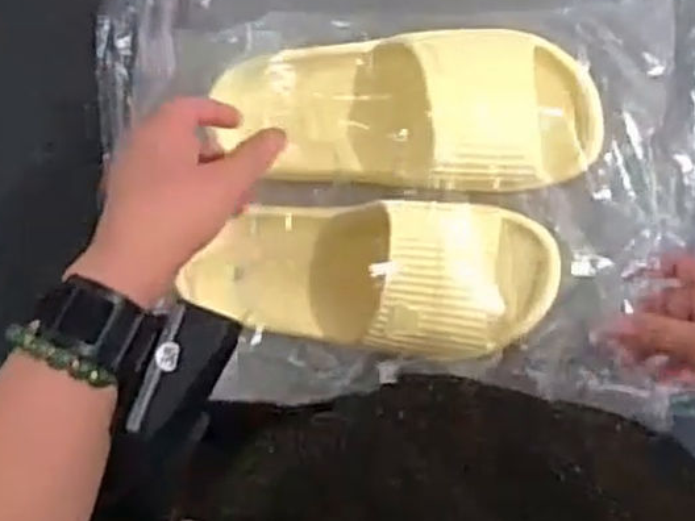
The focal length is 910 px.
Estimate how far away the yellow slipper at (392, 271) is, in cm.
58.1
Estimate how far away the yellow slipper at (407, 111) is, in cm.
55.9
